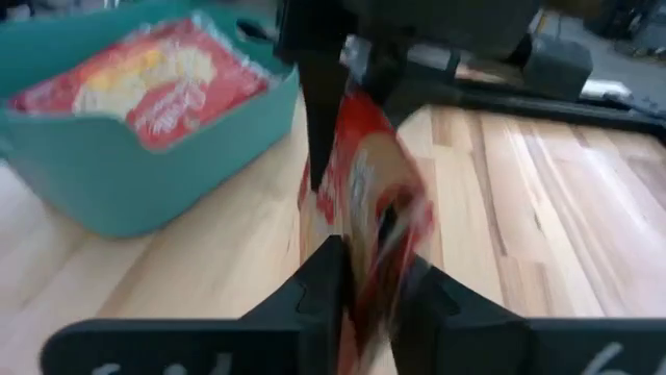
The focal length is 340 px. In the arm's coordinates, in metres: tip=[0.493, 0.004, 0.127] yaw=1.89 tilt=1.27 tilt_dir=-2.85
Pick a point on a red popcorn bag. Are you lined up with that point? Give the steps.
Red popcorn bag: at (164, 81)
Going straight down, the gripper lands at: (364, 246)
Gap right in the image ≈ -0.143 m
Gap up in the image ≈ 0.189 m
Image right, in the arm's axes = (cos(yaw), sin(yaw)) = (cos(1.89), sin(1.89)) = (-0.314, 0.949)
Image up, in the arm's axes = (-sin(yaw), cos(yaw)) = (-0.949, -0.314)
Move = gap right × image right + gap up × image up = -0.143 × (-0.314, 0.949) + 0.189 × (-0.949, -0.314) = (-0.134, -0.195) m
Goal = tip + move = (0.493, 0.004) + (-0.134, -0.195) = (0.359, -0.191) m
Distance to move = √((-0.134)² + (-0.195)²) = 0.237 m
Lined up (within 0.02 m)? 0.237 ≥ 0.02, so no
